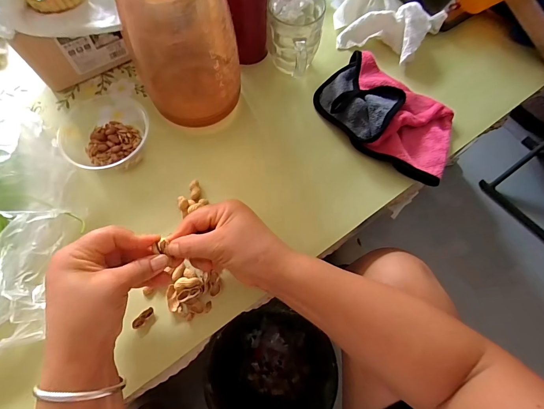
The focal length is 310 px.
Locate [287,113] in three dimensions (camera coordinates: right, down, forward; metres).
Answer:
(0.022, -0.132, 0.446)

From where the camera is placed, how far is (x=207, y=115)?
40.2cm

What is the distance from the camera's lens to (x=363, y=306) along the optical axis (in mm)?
279

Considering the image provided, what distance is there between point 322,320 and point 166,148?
0.296m

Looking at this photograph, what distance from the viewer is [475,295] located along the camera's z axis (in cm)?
120.1

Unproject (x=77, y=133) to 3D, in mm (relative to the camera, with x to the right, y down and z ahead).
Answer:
(-267, -97, 425)

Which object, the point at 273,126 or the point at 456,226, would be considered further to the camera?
the point at 456,226

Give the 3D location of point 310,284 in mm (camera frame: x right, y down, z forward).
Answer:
(35, 72, 282)

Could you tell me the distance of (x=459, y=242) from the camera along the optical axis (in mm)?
1196

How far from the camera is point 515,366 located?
0.264m

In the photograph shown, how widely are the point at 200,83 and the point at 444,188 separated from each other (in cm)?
111.8

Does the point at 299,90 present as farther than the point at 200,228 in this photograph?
Yes

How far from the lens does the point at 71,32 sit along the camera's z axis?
0.373 m

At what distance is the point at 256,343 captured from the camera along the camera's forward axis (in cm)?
65.8

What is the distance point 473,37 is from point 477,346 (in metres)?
0.459

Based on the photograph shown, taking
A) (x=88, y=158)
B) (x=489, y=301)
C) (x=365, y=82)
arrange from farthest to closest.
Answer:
(x=489, y=301) → (x=365, y=82) → (x=88, y=158)

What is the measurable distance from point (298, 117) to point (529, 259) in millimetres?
994

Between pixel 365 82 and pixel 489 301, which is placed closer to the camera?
pixel 365 82

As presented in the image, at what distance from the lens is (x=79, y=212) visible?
372 millimetres

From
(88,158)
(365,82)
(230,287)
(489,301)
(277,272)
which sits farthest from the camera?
(489,301)

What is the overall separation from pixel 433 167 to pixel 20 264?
0.502 m

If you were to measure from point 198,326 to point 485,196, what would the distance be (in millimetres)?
1013

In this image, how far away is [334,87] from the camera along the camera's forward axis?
457 mm
